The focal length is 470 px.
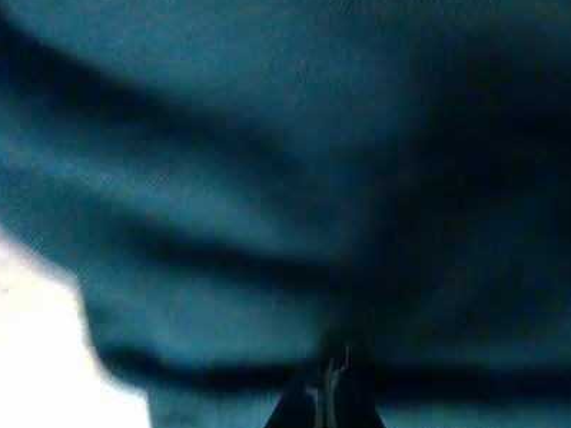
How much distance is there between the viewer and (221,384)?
127mm

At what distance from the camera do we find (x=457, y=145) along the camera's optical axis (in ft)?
0.330

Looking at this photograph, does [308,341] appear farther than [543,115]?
Yes

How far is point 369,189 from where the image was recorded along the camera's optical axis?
0.108 m

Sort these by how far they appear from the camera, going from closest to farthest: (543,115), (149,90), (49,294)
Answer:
(543,115) → (149,90) → (49,294)

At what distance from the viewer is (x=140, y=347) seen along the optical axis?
134 millimetres

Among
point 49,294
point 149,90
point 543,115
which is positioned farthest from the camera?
point 49,294

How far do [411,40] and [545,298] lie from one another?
0.064 meters

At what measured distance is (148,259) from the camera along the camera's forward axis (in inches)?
5.04

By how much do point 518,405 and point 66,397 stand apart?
0.431 ft

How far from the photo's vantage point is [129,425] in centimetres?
14.4

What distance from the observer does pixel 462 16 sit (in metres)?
0.092

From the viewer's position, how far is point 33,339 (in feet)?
0.481

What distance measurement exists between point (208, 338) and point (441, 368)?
0.200 feet

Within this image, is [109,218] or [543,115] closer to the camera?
[543,115]

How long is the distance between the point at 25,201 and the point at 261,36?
0.082 m

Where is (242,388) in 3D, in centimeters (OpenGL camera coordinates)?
(-1.1, -4.7, -12.5)

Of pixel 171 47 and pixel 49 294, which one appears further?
pixel 49 294

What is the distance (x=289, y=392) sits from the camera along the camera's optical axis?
75mm

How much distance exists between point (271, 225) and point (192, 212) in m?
0.021

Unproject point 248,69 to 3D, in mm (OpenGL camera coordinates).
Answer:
(-8, 33, -108)

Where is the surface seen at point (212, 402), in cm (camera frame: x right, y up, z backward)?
(-2.0, -5.2, -12.9)

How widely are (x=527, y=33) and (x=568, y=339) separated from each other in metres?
0.067
